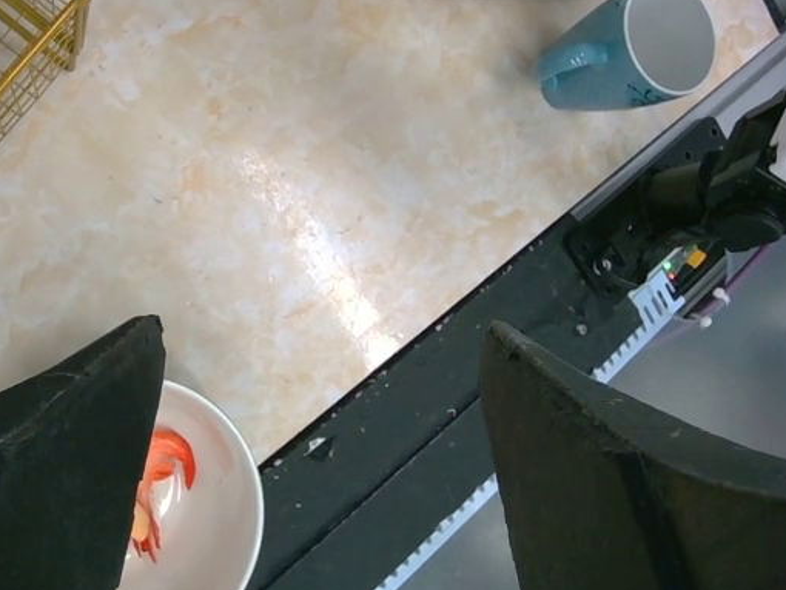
If a plan requires the blue mug handle to be left of the gripper in the camera view, is that requirement met?
No.
If the camera had to face the small bowl at (187,587) squarely, which way would it rotate, right or left?
Left.
I want a half-size crop that excludes the blue mug handle. Which half do I discard, left or right?
Right.
To drop the small bowl at (187,587) out of the shot soonest, which way should the camera pan, right or left?
Right.
